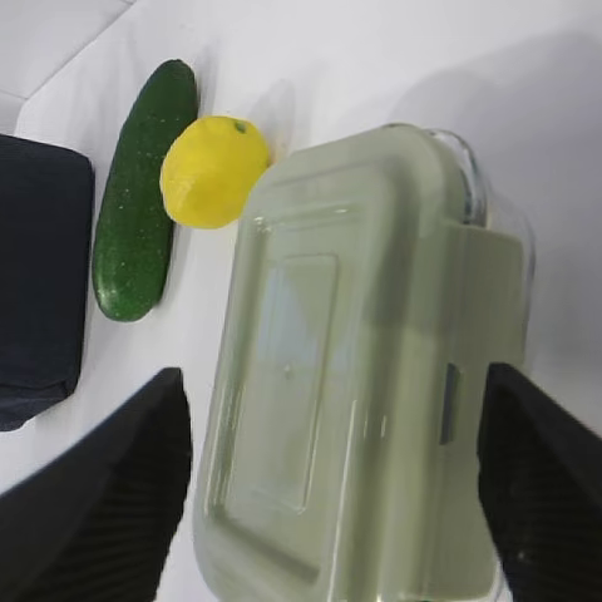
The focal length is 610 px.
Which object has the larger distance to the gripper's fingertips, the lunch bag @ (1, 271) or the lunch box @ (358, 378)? the lunch bag
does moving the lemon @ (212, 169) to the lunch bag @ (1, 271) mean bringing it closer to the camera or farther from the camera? farther
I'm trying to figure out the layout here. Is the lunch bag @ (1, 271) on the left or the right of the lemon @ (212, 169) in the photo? left
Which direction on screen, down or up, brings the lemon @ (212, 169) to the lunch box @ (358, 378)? down
